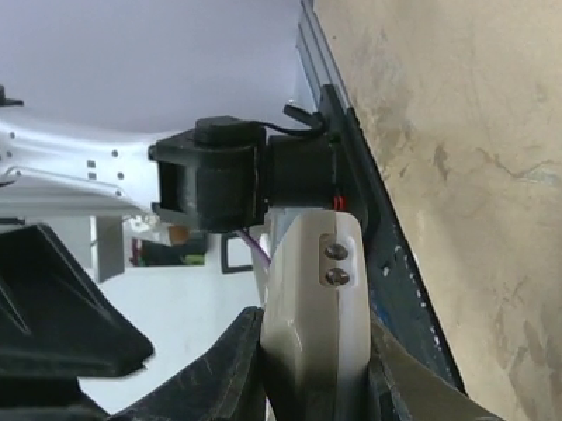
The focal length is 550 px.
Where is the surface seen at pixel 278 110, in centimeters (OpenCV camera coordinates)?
(-0.2, -13.7, 77.3)

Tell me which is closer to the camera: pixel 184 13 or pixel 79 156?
pixel 79 156

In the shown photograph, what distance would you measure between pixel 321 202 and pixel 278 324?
36.8 cm

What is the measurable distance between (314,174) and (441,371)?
0.216m

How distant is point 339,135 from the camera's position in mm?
470

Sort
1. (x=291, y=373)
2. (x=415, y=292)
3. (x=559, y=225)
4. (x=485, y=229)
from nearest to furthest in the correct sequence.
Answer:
(x=291, y=373)
(x=559, y=225)
(x=485, y=229)
(x=415, y=292)

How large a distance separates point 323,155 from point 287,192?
0.143 ft

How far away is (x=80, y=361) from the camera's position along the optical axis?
0.157 meters

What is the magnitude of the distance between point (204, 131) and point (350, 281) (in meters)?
0.332

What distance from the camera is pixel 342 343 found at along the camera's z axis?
10.1 cm

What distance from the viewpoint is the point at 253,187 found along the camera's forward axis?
1.454 ft

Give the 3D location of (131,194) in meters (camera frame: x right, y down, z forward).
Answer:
(-0.120, -0.012, 0.458)

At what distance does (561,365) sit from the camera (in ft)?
0.622

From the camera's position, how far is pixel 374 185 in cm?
40.3

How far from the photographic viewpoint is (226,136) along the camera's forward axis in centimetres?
43.1

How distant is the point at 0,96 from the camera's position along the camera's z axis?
20.06 inches

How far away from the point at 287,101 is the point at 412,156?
1.471 ft

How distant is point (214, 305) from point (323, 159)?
222.7 cm

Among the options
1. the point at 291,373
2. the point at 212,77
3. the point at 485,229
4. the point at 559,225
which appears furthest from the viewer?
the point at 212,77

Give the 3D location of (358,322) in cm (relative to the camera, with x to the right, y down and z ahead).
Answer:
(1.5, 2.1, 10.4)

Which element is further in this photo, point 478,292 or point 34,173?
point 34,173

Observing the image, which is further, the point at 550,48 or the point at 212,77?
the point at 212,77

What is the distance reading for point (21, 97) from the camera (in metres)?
0.722
